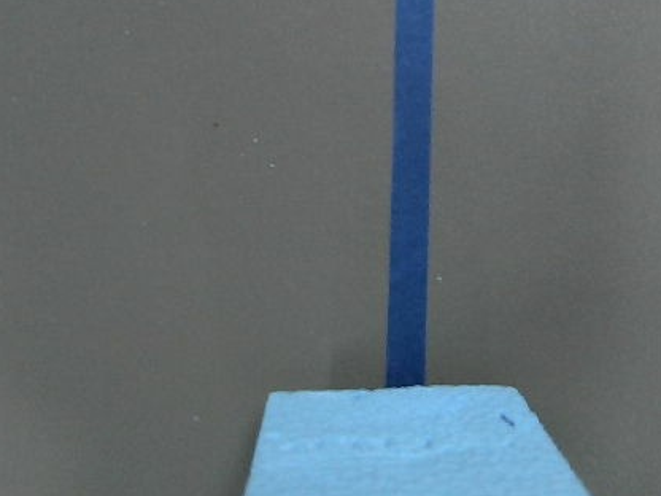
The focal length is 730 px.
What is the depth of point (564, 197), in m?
0.190
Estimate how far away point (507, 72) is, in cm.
19.2
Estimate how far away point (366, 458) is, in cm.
13.6
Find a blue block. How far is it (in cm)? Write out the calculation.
Pixel: (423, 466)
Edges: (251, 468), (569, 468)
Span in the image = 569 - 251 = 318 px
True span ≈ 5.6 cm
Distance = focal length · true span / span in the image = 730 · 5.6 / 318 = 12.9 cm
